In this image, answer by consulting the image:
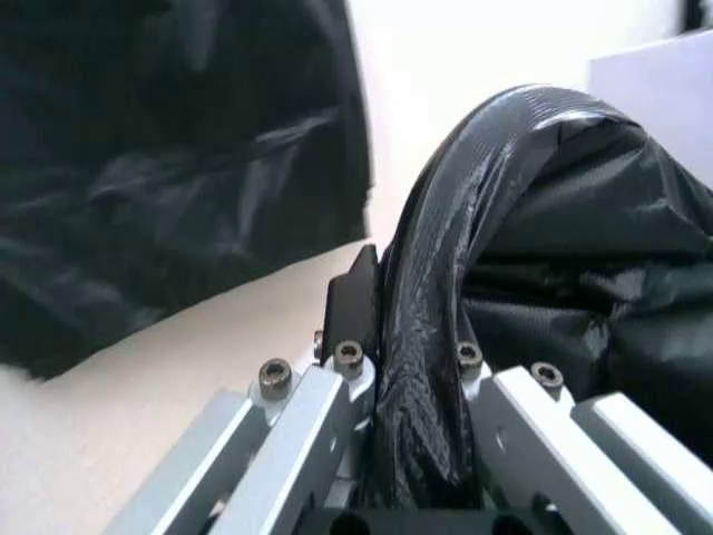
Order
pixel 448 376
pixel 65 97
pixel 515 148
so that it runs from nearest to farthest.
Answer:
pixel 448 376
pixel 515 148
pixel 65 97

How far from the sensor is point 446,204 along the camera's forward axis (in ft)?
0.367

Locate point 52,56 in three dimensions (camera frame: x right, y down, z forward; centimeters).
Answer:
(-18.9, -10.2, 22.2)

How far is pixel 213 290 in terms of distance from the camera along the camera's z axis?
30.0cm

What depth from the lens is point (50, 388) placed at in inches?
10.43

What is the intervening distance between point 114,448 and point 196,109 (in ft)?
0.715

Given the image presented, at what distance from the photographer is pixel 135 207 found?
0.863 ft

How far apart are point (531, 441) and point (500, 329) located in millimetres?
92

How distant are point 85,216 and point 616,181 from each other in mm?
310

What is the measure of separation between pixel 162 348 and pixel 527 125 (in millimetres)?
309

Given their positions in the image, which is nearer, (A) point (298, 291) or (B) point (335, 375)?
(B) point (335, 375)

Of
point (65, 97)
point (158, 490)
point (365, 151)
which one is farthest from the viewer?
point (365, 151)

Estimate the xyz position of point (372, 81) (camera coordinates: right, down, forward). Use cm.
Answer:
(2.0, -17.6, 43.9)

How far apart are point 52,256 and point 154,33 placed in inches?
5.23

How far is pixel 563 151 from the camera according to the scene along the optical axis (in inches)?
5.56

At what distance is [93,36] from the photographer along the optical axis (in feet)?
0.759

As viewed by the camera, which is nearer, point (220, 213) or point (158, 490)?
point (158, 490)

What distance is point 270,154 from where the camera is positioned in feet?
1.010

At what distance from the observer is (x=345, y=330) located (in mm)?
103

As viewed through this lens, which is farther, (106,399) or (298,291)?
(298,291)

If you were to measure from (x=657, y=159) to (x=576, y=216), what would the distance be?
3.7cm

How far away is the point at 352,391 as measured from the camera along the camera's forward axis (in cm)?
8.9

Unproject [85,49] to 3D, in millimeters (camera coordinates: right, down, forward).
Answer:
(-176, -110, 230)
